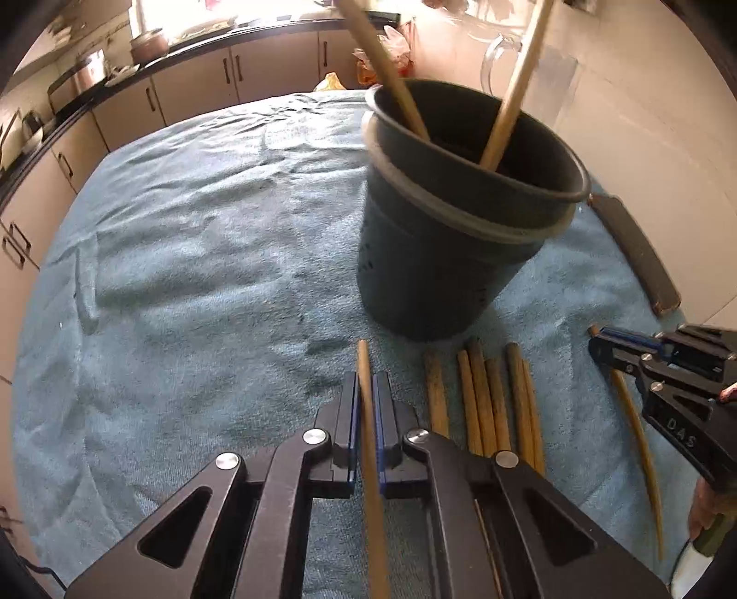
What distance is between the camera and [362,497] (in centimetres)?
10.6

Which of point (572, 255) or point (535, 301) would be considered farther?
point (572, 255)

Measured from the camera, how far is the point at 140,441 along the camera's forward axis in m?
0.103

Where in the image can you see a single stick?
(368,460)

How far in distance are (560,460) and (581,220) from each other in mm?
231

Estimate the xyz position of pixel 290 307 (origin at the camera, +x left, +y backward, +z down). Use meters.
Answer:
(0.041, -0.149, 0.000)

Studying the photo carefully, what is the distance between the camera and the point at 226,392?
12.4cm

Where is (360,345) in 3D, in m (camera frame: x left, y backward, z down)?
(0.003, -0.139, 0.019)

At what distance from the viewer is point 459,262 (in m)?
0.088

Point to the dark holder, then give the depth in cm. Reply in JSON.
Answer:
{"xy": [441, 257], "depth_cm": 8.8}

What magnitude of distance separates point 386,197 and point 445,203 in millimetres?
21

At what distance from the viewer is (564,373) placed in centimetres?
13.9

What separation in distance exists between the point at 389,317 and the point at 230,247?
11.3 centimetres

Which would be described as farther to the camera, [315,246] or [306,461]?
[315,246]

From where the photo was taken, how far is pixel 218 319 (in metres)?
0.142

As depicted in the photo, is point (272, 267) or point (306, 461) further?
point (272, 267)

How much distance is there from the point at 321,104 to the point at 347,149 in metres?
0.133

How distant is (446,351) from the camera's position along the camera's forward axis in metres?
0.144

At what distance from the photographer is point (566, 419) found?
0.411ft
